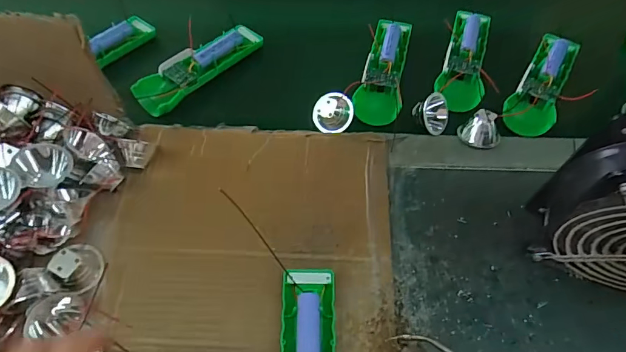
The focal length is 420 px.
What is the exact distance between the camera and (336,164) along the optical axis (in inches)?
15.91

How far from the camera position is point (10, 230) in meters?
0.334

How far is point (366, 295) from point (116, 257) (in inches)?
8.59

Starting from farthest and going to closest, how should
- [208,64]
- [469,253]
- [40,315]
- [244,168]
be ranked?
1. [208,64]
2. [244,168]
3. [469,253]
4. [40,315]

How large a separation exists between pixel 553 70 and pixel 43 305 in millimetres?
504

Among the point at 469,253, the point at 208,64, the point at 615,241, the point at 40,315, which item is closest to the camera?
the point at 615,241

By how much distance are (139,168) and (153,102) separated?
0.078 m

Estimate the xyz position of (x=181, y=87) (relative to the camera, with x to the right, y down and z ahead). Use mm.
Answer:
(-136, -92, 434)

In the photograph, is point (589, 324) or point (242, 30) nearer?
point (589, 324)

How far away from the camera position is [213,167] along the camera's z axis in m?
0.406

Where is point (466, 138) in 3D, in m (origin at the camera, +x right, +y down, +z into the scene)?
(0.153, -0.038, 0.419)

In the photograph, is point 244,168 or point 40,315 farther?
point 244,168

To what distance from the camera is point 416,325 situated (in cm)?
34.2

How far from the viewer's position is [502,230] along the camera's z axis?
14.81 inches

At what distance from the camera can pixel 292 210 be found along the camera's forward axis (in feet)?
1.279

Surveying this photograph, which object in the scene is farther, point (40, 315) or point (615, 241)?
point (40, 315)

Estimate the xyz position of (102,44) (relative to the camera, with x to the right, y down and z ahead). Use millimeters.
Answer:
(-230, -143, 457)

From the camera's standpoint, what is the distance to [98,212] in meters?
0.377

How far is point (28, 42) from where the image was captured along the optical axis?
34.3 cm

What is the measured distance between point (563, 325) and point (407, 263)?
0.130m

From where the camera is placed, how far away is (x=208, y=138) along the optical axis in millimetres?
421

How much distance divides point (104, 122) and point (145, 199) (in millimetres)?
81

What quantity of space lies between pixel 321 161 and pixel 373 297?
13.6 cm
